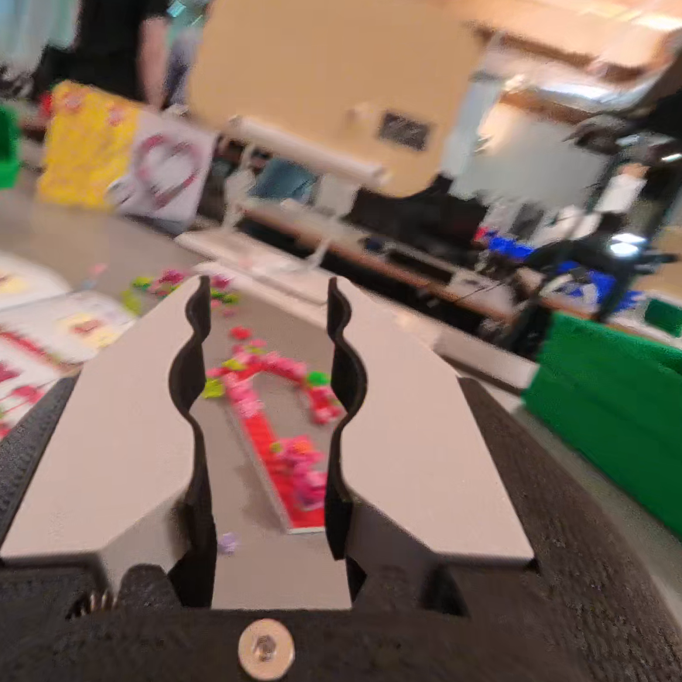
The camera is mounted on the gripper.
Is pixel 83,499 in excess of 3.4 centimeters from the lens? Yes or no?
Yes.
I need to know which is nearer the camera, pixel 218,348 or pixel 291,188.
Pixel 218,348.
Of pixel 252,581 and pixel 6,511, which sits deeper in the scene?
Pixel 252,581.
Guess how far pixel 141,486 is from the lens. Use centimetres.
About 6.9 centimeters.
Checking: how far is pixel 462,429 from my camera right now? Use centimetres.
About 8.7 centimeters.
